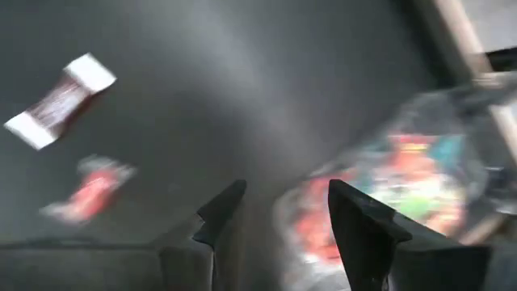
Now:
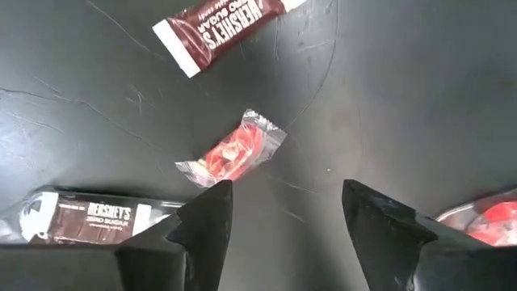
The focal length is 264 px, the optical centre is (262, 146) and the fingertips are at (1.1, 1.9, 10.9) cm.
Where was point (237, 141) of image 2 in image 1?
[98, 179]
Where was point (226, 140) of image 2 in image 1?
[86, 182]
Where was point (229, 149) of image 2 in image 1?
[95, 186]
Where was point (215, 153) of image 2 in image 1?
[82, 192]
